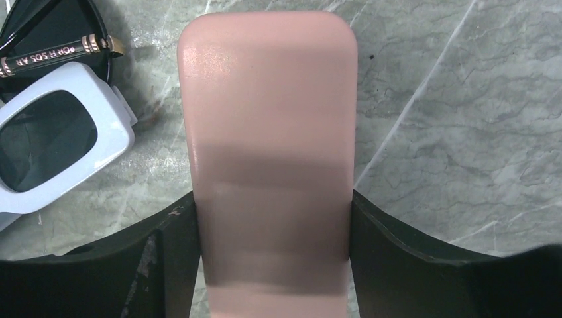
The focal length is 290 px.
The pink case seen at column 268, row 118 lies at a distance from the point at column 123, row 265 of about 6.5 cm.
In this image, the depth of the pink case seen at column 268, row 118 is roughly 10.8 cm.
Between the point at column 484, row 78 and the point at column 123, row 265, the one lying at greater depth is the point at column 484, row 78.
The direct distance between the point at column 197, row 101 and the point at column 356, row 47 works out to 6.2 cm.
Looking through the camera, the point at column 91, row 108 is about 11.7 cm away.
